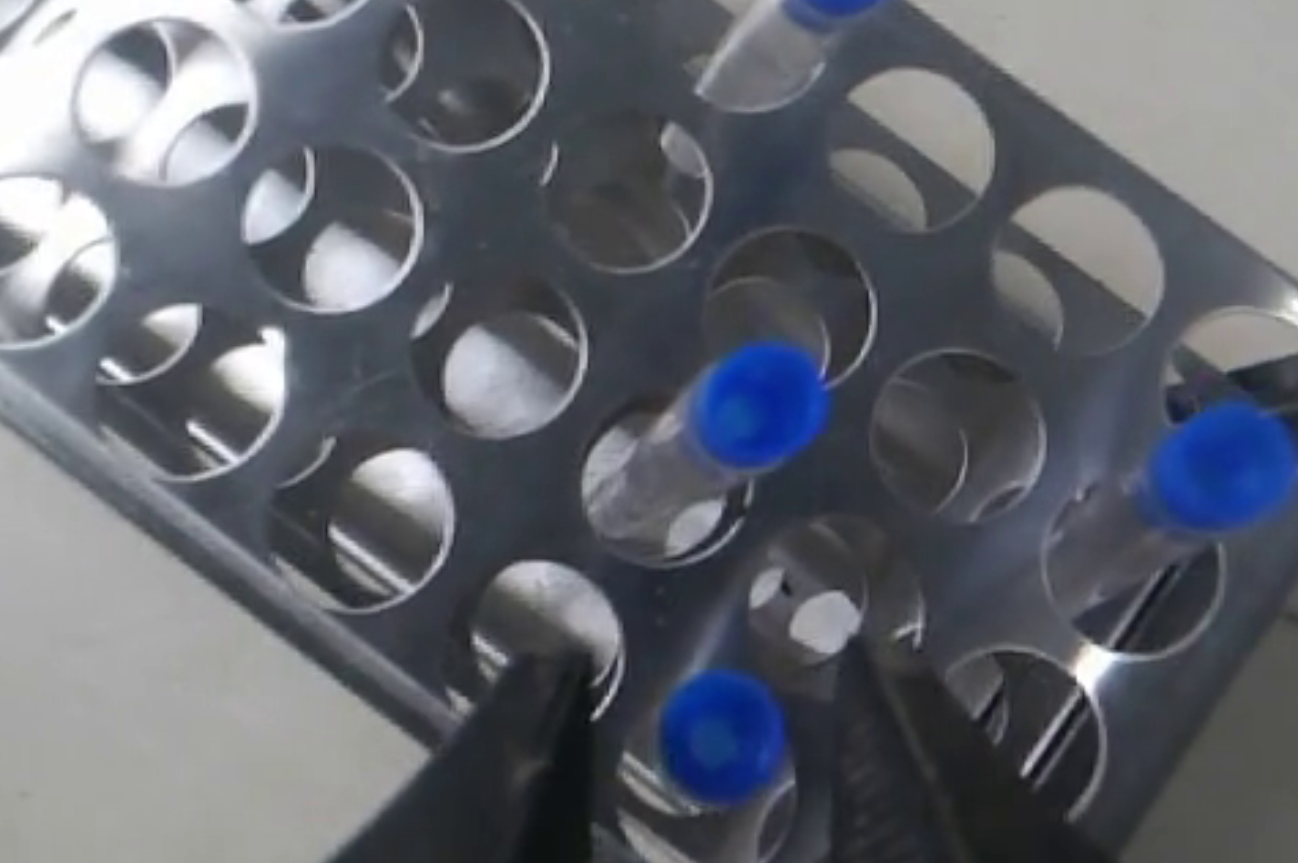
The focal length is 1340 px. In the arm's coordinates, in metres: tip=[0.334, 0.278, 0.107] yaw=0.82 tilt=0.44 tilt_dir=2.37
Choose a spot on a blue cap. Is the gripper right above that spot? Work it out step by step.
Blue cap: pixel (720, 727)
Going straight down, the gripper lands at: (712, 681)
Gap right in the image ≈ 0.001 m
Gap up in the image ≈ -0.004 m
Image right, in the arm's axes = (cos(yaw), sin(yaw)) = (cos(0.82), sin(0.82)) = (0.682, 0.731)
Image up, in the arm's axes = (-sin(yaw), cos(yaw)) = (-0.731, 0.682)
Move = gap right × image right + gap up × image up = 0.001 × (0.682, 0.731) + (-0.004) × (-0.731, 0.682) = (0.004, -0.002) m
Target = tip + move = (0.334, 0.278) + (0.004, -0.002) = (0.338, 0.276) m
Distance to move = √(0.004² + (-0.002)²) = 0.004 m
Lined up (within 0.02 m)? 0.004 < 0.02, so yes
